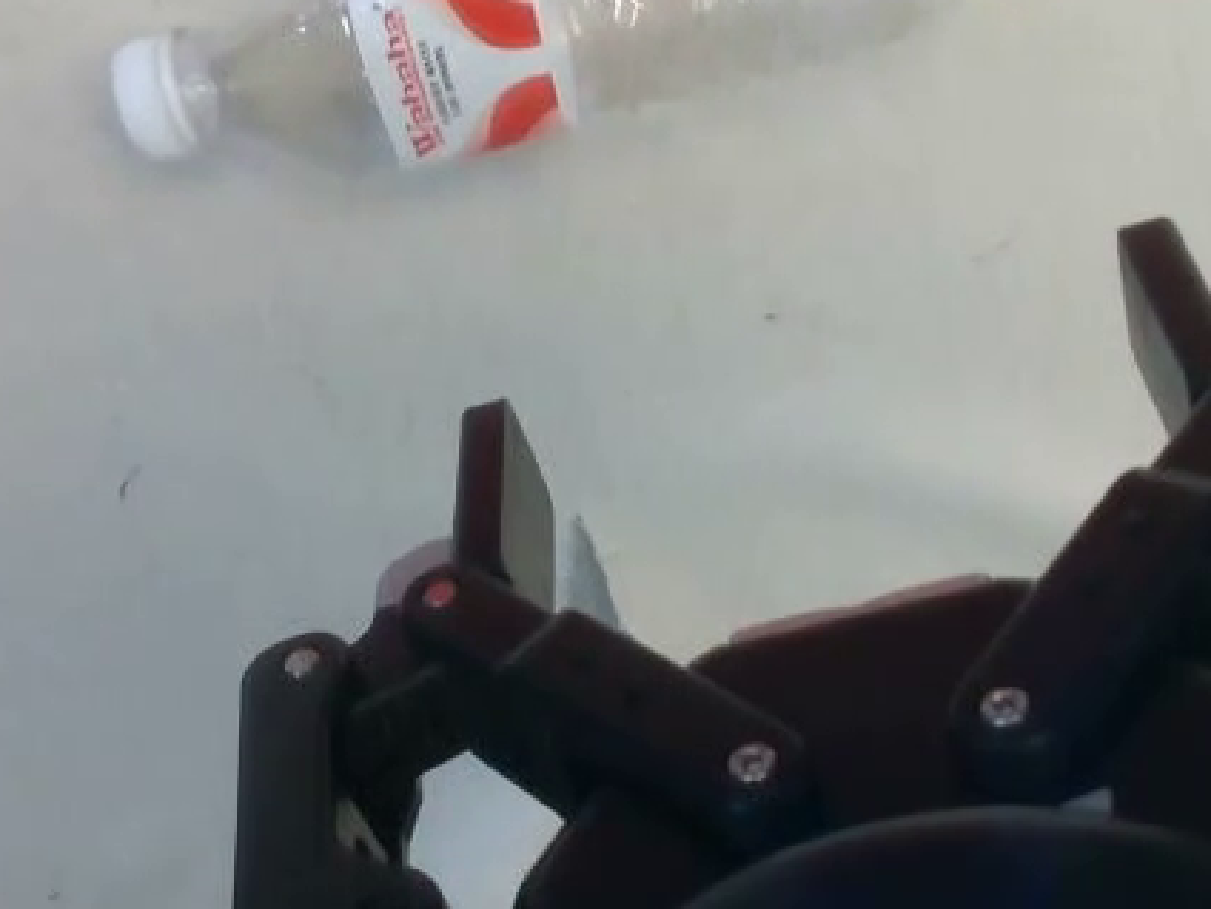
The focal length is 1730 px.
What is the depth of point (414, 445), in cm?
59.1
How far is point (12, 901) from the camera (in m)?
0.72
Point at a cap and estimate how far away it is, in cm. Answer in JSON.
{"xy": [160, 123], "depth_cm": 47.3}
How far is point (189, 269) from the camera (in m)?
0.55
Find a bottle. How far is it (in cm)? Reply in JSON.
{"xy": [491, 18], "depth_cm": 44.0}
